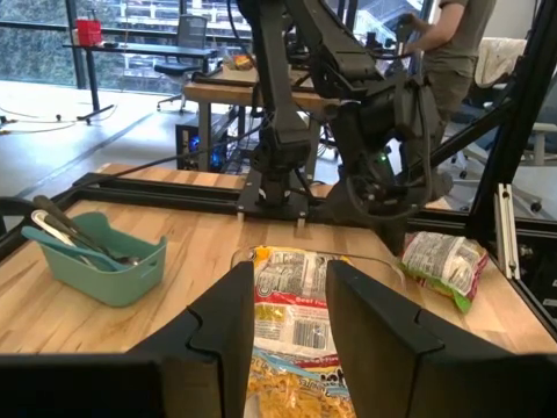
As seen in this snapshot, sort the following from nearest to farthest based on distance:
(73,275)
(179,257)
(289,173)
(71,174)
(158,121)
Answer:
1. (73,275)
2. (179,257)
3. (289,173)
4. (71,174)
5. (158,121)

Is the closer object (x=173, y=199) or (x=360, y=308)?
(x=360, y=308)

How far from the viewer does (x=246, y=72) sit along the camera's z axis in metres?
2.019

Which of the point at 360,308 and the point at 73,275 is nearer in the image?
the point at 360,308

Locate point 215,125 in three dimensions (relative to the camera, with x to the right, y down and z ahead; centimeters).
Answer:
(-39.5, -51.5, 232.4)

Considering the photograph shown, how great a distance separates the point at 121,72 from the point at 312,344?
4.927 metres

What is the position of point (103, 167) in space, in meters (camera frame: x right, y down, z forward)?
(-0.387, -0.091, 0.813)

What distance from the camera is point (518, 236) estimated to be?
0.648m

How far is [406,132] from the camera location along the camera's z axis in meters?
0.423

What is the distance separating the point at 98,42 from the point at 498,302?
4.434m

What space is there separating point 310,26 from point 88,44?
415.8 centimetres

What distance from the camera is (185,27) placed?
4.178 m

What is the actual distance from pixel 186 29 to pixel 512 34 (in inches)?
128.15

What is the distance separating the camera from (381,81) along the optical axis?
1.508 feet

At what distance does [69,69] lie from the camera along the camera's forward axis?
176.16 inches

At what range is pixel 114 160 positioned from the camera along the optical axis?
3.045 m

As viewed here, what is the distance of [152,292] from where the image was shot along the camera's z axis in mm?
474

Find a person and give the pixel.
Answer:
[456,48]
